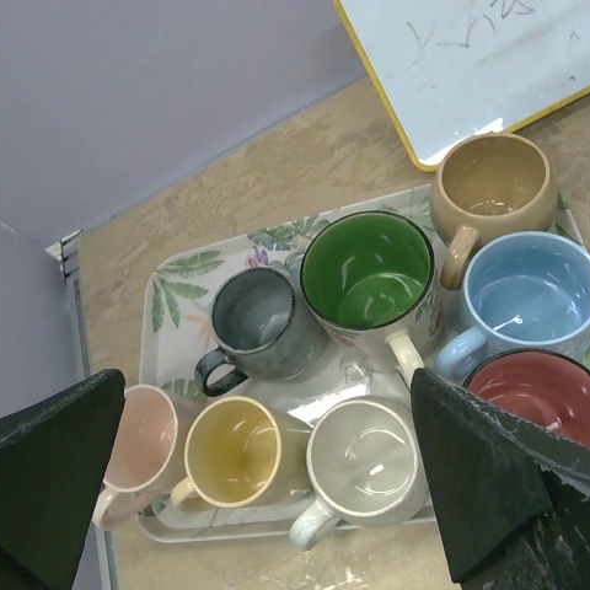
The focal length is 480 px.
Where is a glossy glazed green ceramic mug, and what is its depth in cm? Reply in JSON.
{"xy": [369, 283], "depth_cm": 44.6}
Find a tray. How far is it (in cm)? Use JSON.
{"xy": [181, 288], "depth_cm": 56.1}
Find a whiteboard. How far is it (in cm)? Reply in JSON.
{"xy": [460, 68], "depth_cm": 46.7}
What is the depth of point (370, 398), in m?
0.345
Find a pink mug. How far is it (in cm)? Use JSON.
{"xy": [145, 466], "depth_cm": 43.2}
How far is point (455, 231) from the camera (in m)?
0.392
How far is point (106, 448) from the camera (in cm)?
13.3
